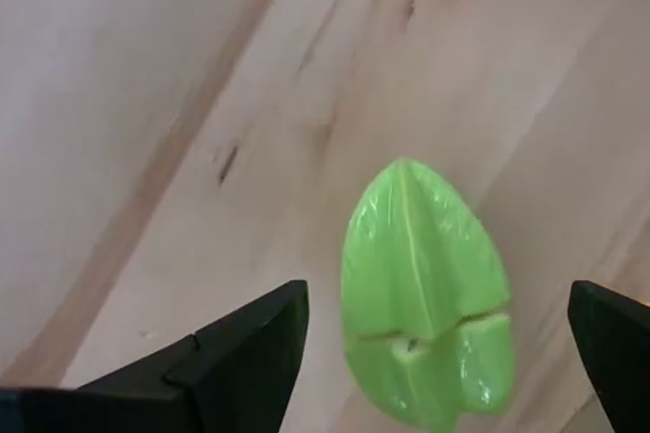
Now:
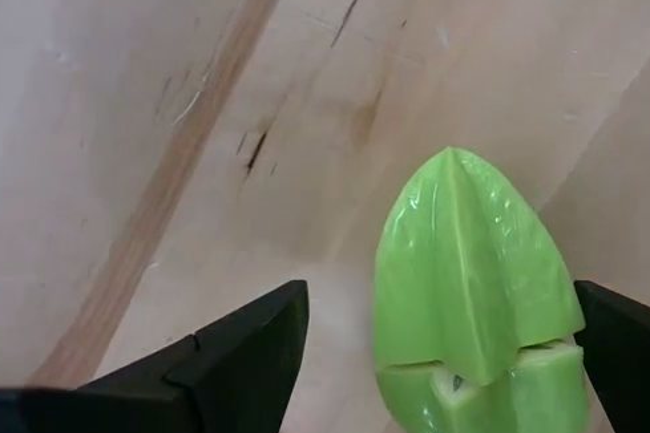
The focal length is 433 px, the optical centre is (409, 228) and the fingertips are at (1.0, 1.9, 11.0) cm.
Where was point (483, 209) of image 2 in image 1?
[428, 207]
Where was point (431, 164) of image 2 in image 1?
[386, 172]
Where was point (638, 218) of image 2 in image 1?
[553, 217]
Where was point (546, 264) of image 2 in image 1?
[479, 249]
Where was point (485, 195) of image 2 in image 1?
[430, 196]
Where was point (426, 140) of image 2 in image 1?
[376, 150]
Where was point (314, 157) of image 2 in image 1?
[279, 166]
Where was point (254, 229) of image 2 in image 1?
[226, 227]
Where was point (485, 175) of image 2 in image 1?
[430, 181]
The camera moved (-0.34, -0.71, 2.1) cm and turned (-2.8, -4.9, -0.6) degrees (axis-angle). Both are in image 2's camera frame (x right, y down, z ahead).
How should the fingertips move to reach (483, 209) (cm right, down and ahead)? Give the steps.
Same point in image 1: (428, 207)
Lens distortion: small
Corrected for the turn = (428, 207) rotated by (2.8, 4.9, 0.6) degrees = (466, 186)
Disparity in y = 186 − 209 = -23 px
Pixels from centre = 186 − 228 = -42 px
Depth = (focal length × move down − pixels from centre × move ahead) ÷ disparity = (433 × (-0.71) − (-42) × 2.1) ÷ (-23) = (-307.43 − (-88.2)) ÷ (-23) = -219.23 ÷ (-23) = 9.5 cm
Right of the camera = (x − centre x) × depth ÷ focal length = (483 − 409) × 9.5 ÷ 433 = 1.6 cm
Down from the camera = (y − centre y) × depth ÷ focal length = (209 − 228) × 9.5 ÷ 433 = -0.4 cm
Offset = (right, down, depth) − fingertips = (1.6, -0.4, 9.5) − (1.0, 1.9, 11.0) = (0.6, -2.3, -1.5) cm
Between the fingers? no
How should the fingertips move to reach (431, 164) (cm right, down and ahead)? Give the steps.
Same point in image 1: (386, 172)
Lens distortion: small
Corrected for the turn = (386, 172) rotated by (2.8, 4.9, 0.6) degrees = (424, 150)
Disparity in y = 150 − 164 = -14 px
Pixels from centre = 150 − 228 = -78 px
Depth = (focal length × move down − pixels from centre × move ahead) ÷ disparity = (433 × (-0.71) − (-78) × 2.1) ÷ (-14) = (-307.43 − (-163.8)) ÷ (-14) = -143.63 ÷ (-14) = 10.3 cm
Right of the camera = (x − centre x) × depth ÷ focal length = (431 − 409) × 10.3 ÷ 433 = 0.5 cm
Down from the camera = (y − centre y) × depth ÷ focal length = (164 − 228) × 10.3 ÷ 433 = -1.5 cm
Offset = (right, down, depth) − fingertips = (0.5, -1.5, 10.3) − (1.0, 1.9, 11.0) = (-0.5, -3.4, -0.7) cm
Between the fingers? no
